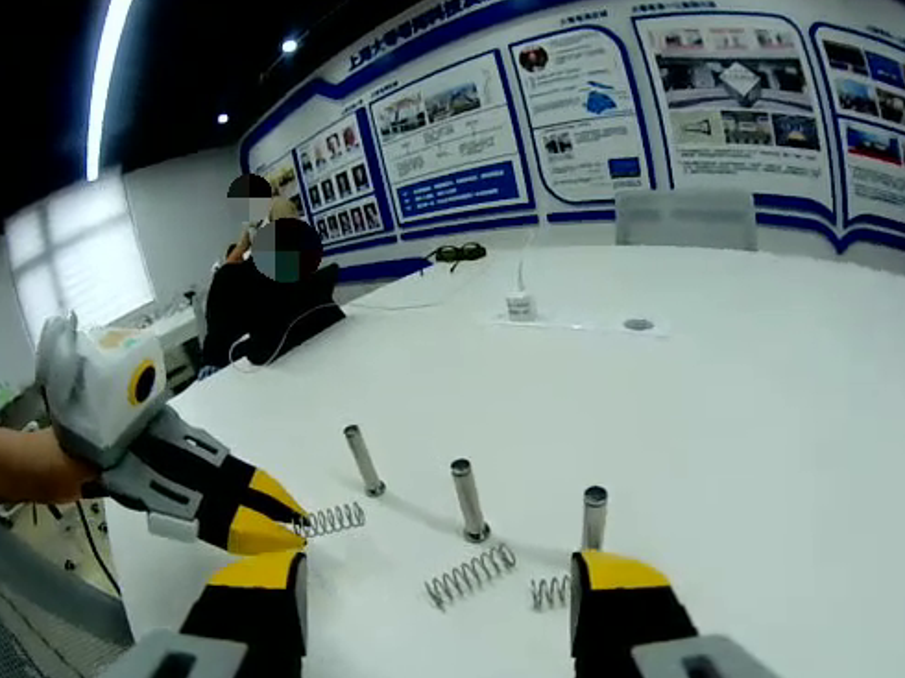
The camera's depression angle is 20 degrees.
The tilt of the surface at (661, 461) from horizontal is 0 degrees.
